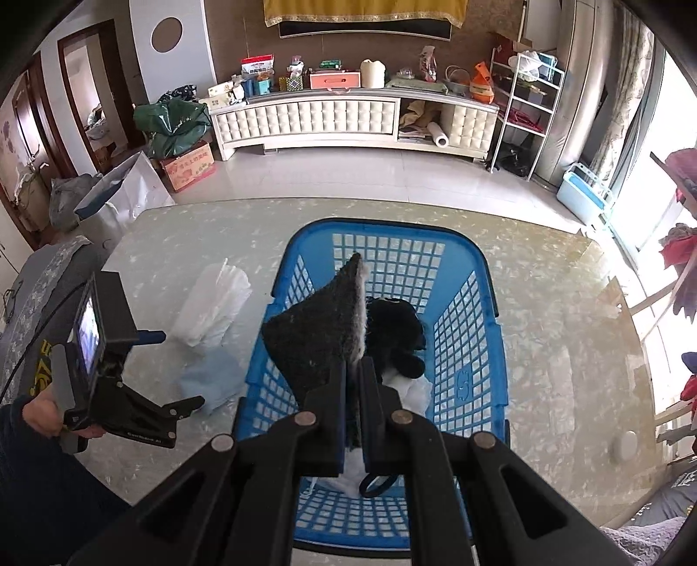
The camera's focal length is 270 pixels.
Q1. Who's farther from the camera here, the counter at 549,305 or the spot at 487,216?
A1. spot at 487,216

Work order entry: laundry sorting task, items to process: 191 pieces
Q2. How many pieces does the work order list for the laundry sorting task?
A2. The work order lists 191 pieces.

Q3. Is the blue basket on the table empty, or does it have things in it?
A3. It has some dark and white cloth-like items in it.

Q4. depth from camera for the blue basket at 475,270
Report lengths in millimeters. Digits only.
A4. 221

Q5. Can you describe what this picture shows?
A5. A black gripper holds a dark grey cloth over a blue plastic basket on a shiny table, with a person's hand on another gripper device at the left and a living room in the background.

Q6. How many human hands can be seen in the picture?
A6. One hand

